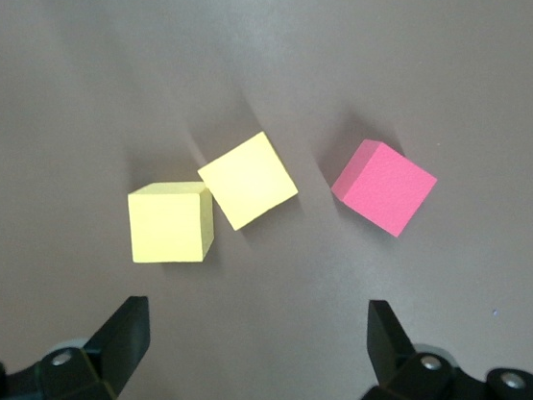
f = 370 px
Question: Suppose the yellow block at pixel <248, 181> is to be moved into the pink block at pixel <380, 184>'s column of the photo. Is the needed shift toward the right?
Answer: yes

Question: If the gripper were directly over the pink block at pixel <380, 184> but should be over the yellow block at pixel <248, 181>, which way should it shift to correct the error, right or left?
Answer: left

